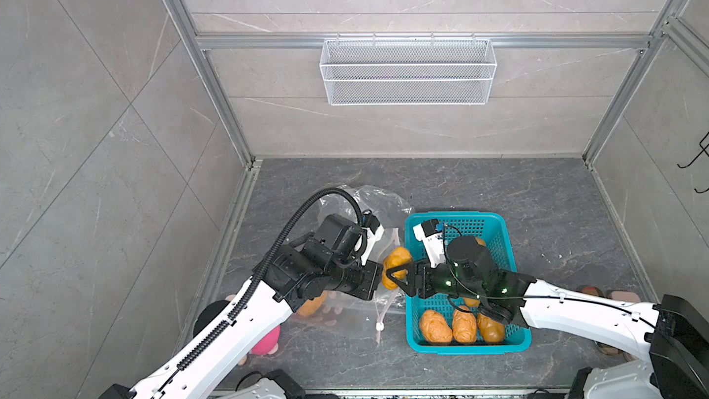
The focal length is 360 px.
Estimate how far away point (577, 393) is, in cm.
65.5
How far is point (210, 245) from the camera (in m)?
1.069
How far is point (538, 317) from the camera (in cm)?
55.8
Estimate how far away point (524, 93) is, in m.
1.083
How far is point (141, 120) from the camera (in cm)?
77.1
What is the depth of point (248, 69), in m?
1.013
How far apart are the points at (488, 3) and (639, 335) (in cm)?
77.4
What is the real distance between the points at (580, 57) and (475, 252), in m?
0.719
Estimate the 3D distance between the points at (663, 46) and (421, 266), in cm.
86.6
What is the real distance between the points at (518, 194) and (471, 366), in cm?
54.3
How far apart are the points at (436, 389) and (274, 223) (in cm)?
63.3
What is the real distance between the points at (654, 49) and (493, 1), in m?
0.458
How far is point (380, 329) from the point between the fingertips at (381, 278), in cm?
10.0
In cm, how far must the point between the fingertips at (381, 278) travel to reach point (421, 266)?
10.5
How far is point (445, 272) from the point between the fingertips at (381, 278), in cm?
13.7
